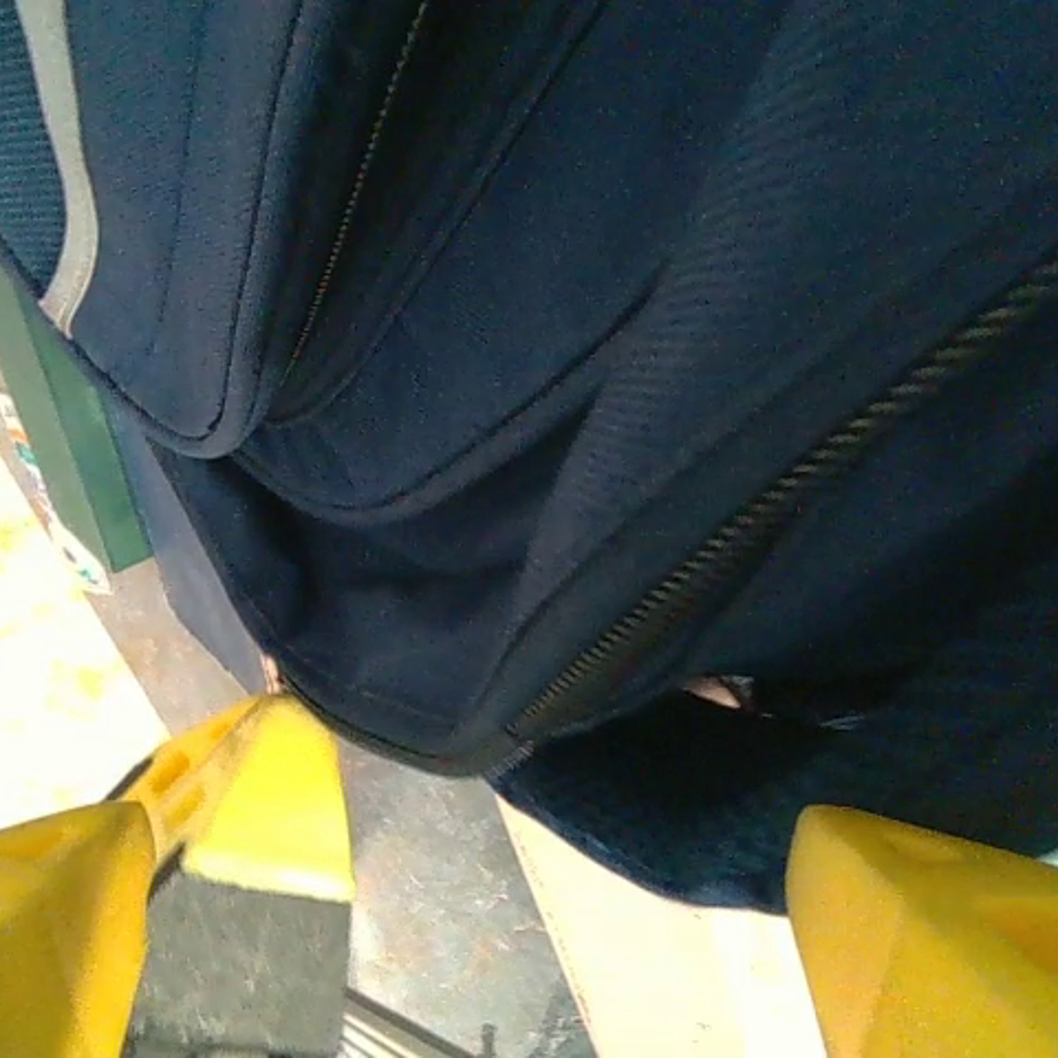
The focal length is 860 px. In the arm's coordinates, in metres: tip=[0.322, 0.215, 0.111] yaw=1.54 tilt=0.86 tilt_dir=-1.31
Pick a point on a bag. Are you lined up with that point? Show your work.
Bag: pixel (583, 358)
Spot straight below the gripper: (711, 651)
Offset right in the picture ≈ -0.030 m
Offset up in the picture ≈ 0.031 m
Picture right, in the arm's axes = (cos(yaw), sin(yaw)) = (cos(1.54), sin(1.54)) = (0.031, 1.000)
Picture up, in the arm's axes = (-sin(yaw), cos(yaw)) = (-1.000, 0.031)
Move = offset right × picture right + offset up × picture up = -0.030 × (0.031, 1.000) + 0.031 × (-1.000, 0.031) = (-0.032, -0.029) m
Goal = tip + move = (0.322, 0.215) + (-0.032, -0.029) = (0.290, 0.186) m
Distance to move = √((-0.032)² + (-0.029)²) = 0.043 m
Lined up (within 0.02 m)? 0.043 ≥ 0.02, so no
